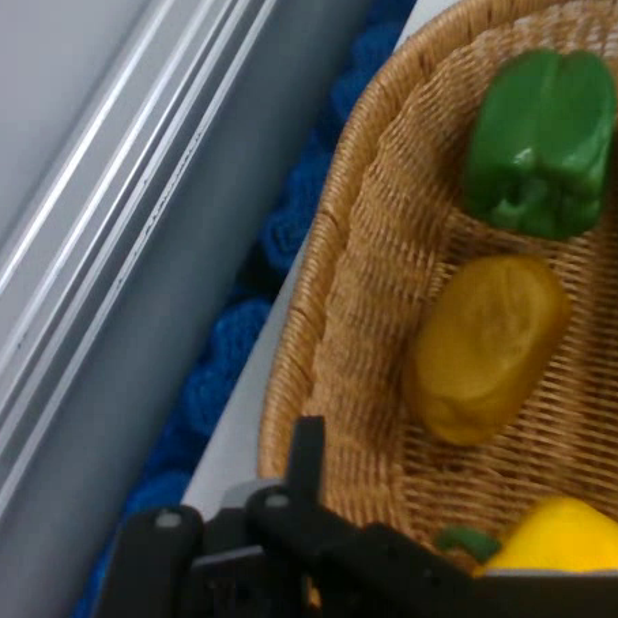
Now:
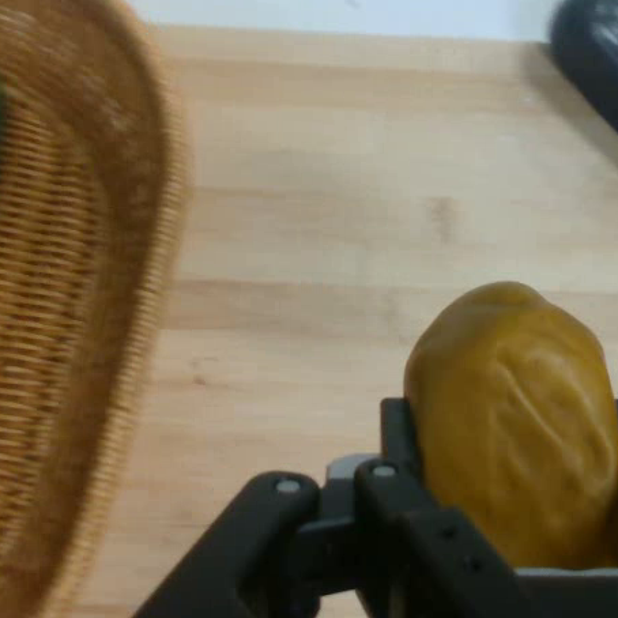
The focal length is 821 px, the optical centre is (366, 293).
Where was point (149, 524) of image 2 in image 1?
out of view
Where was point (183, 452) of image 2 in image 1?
out of view
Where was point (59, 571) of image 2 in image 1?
out of view
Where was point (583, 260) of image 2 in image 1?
out of view
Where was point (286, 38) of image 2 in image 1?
out of view
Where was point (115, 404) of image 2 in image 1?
out of view
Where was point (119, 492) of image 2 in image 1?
out of view
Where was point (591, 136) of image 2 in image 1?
out of view
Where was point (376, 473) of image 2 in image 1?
on the gripper
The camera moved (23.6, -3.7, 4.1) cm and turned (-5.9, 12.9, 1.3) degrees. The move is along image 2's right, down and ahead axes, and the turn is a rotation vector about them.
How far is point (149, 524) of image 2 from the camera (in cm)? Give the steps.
Match in image 1: out of view, so can't triangulate
Depth by eye ~ 35.5 cm
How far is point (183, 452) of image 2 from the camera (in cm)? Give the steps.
Match in image 1: out of view, so can't triangulate
Depth by eye ~ 36.5 cm
